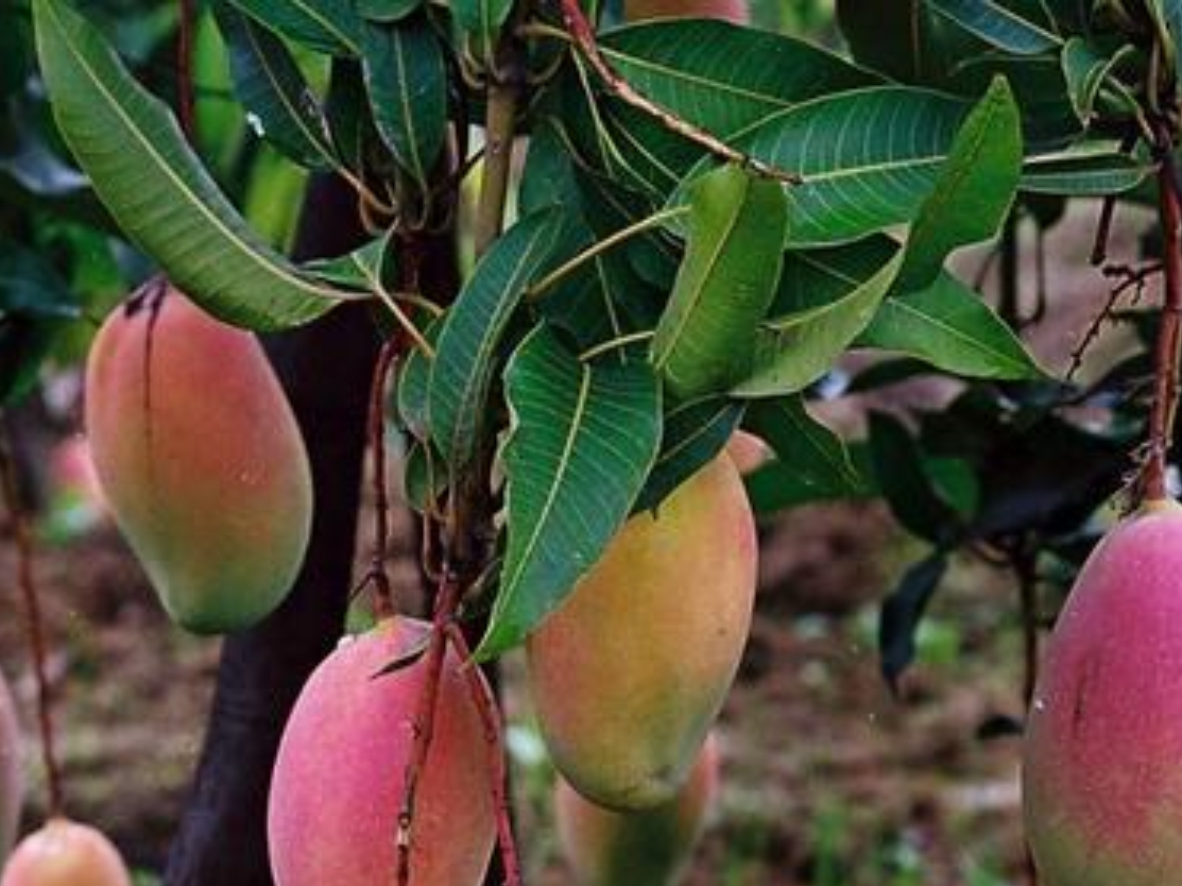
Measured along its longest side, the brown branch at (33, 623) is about 0.16 m.
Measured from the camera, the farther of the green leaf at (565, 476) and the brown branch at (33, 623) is the brown branch.
